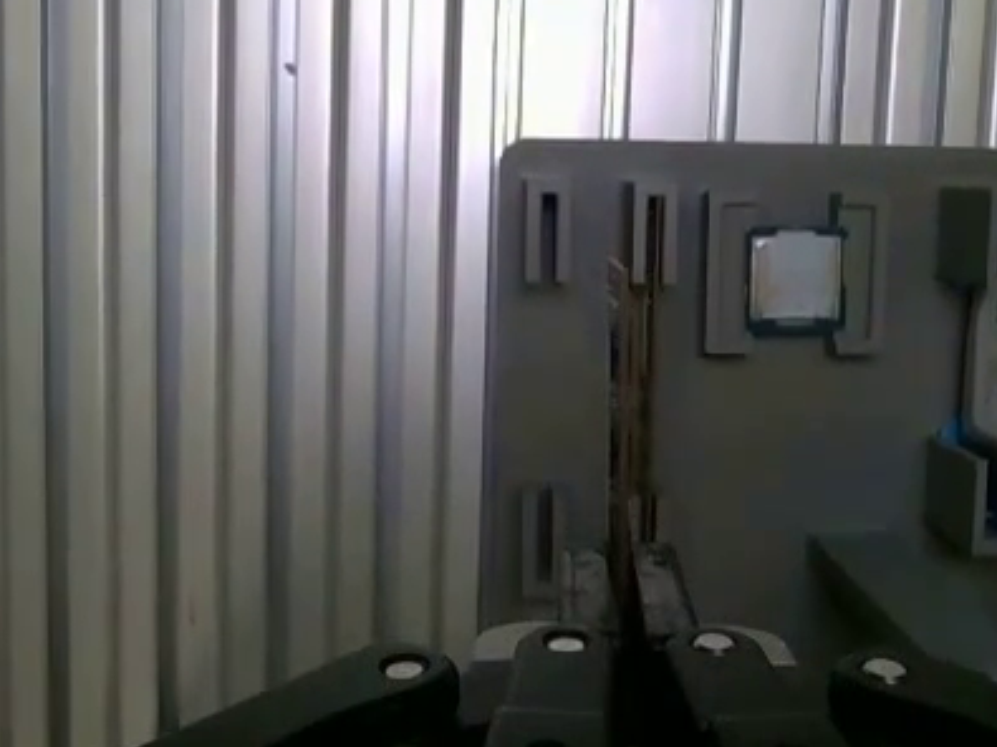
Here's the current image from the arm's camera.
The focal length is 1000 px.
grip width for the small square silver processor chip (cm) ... 3
